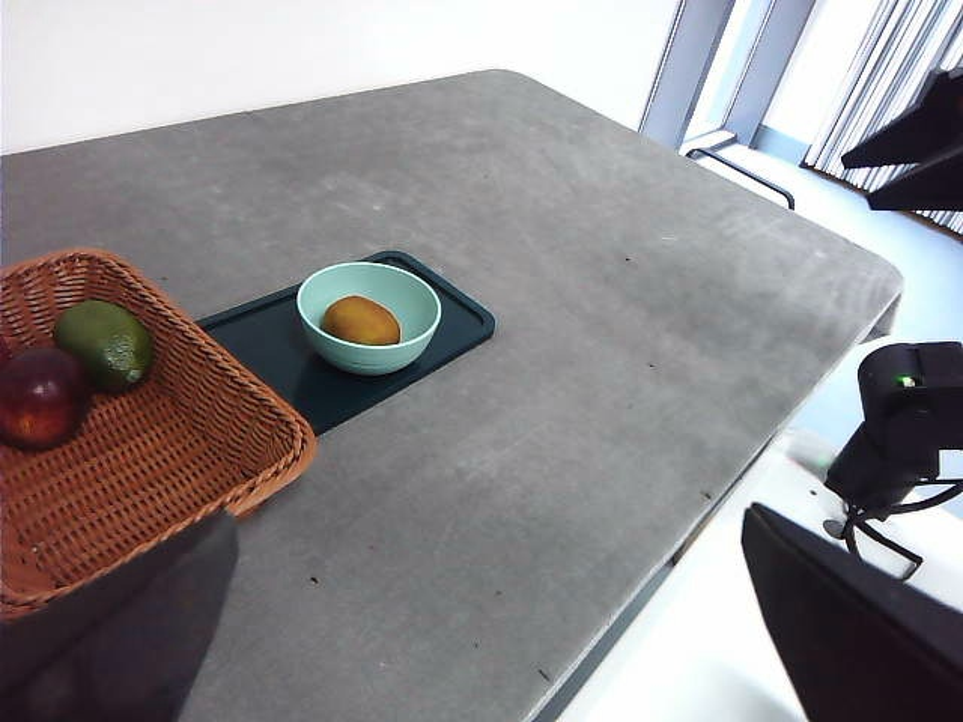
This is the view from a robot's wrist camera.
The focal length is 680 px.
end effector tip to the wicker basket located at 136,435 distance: 45 cm
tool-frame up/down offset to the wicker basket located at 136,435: down by 15 cm
